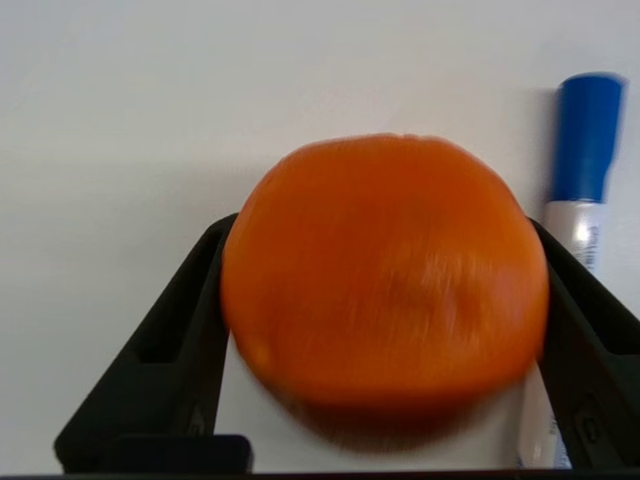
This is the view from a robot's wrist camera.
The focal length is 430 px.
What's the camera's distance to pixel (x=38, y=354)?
17.0 centimetres
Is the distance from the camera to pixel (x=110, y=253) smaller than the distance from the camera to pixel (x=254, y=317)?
nope
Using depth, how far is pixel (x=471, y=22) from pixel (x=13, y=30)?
17.4 centimetres
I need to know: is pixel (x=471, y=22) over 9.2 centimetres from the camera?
yep
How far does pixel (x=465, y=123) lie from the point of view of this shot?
14.9 centimetres
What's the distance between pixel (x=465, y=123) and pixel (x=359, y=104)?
3.8 centimetres
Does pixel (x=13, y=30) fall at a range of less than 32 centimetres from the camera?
yep
